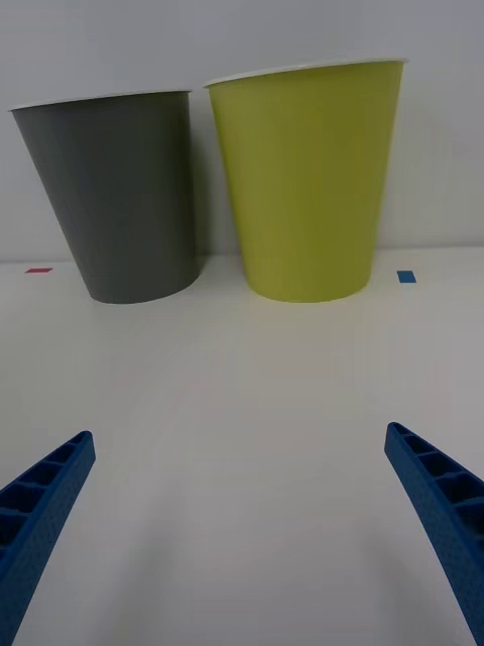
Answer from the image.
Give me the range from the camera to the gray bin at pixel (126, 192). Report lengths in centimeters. 42.1 cm
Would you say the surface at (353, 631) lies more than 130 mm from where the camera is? yep
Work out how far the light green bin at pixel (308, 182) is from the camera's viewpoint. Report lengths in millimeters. 381 mm
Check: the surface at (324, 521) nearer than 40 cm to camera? yep
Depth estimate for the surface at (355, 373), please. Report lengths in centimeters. 33.3 cm
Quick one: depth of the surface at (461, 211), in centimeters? 54.3 cm
